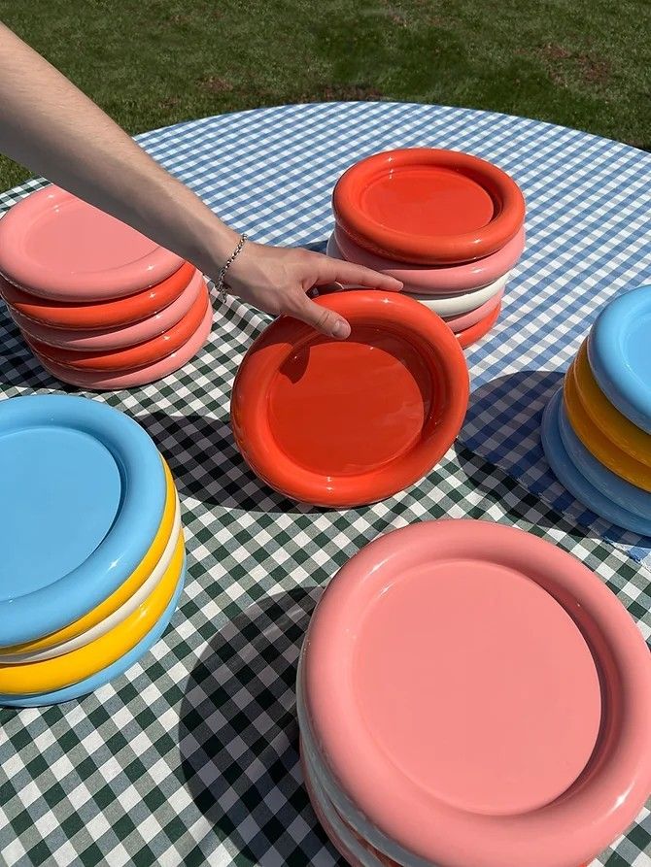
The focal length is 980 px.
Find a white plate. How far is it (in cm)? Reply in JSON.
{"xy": [461, 300], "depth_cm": 113.1}
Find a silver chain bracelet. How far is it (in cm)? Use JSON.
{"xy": [225, 267], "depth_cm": 92.2}
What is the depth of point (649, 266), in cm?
137.4
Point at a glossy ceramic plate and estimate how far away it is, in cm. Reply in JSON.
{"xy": [351, 401], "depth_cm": 102.2}
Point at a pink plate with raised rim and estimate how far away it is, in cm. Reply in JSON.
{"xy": [431, 273], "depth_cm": 108.6}
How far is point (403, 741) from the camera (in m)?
0.78
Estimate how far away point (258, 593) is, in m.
1.01
